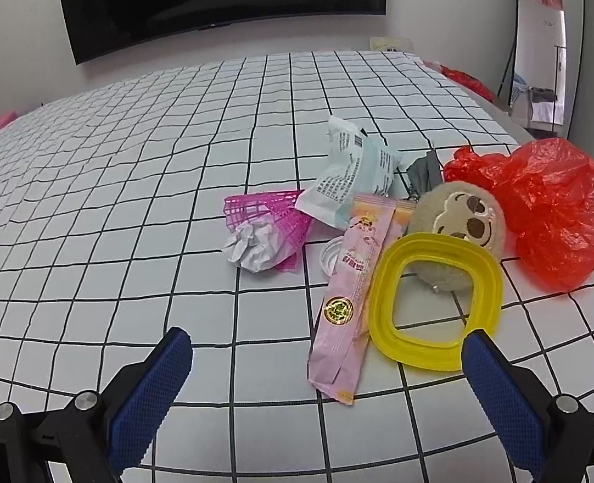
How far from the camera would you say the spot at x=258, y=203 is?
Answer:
225mm
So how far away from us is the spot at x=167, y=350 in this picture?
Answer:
95mm
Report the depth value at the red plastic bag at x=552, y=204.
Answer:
167mm
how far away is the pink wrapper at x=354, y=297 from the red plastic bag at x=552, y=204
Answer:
140mm
